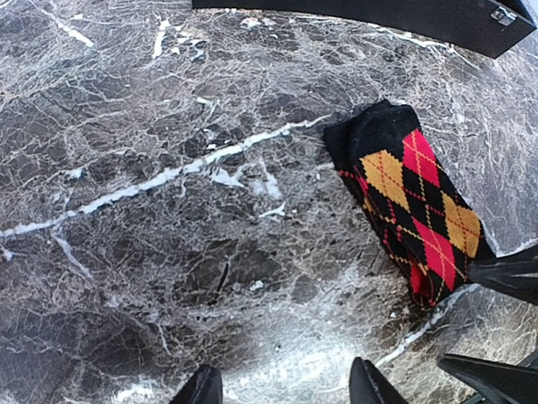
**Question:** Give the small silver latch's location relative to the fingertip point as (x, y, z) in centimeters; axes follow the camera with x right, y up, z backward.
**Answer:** 22.0, 24.3, -11.6

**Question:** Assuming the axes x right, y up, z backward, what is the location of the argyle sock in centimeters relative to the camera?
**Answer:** 10.1, -1.2, -19.5

